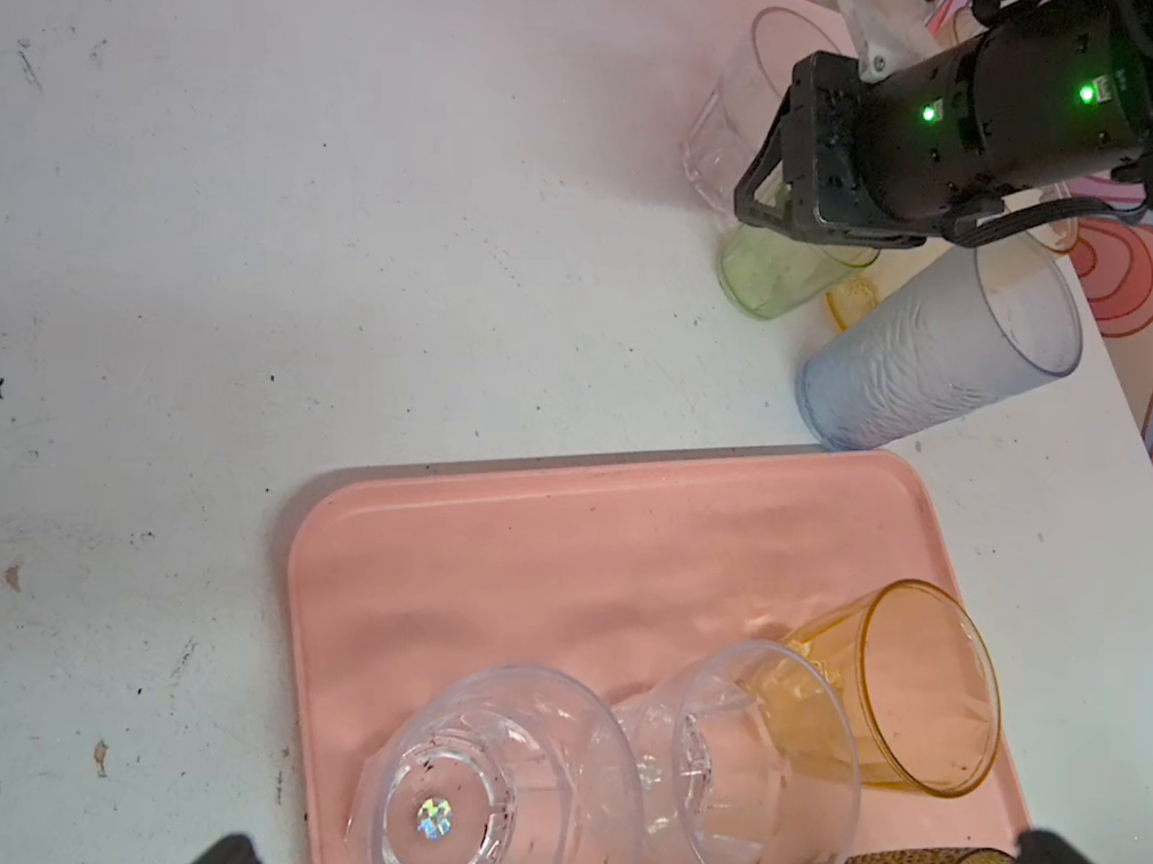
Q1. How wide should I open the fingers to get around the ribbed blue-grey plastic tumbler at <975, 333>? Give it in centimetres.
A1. 7.0 centimetres

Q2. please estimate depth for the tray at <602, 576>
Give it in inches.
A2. 14.3 inches

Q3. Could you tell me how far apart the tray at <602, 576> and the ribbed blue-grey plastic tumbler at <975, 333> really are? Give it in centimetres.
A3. 20.9 centimetres

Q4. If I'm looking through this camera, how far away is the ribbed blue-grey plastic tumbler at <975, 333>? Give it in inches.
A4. 14.5 inches

